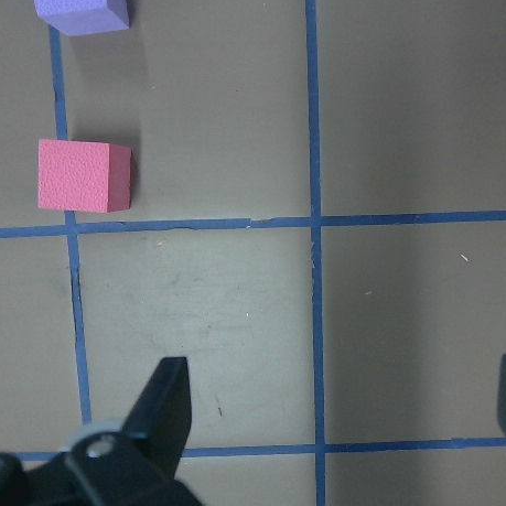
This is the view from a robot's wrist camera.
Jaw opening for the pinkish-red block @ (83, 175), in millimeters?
~77 mm
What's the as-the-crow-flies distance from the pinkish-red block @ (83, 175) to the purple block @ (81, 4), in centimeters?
~13.8 cm
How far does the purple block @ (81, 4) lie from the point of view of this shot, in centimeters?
~41.8 cm
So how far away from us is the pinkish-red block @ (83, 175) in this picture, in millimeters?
~440 mm
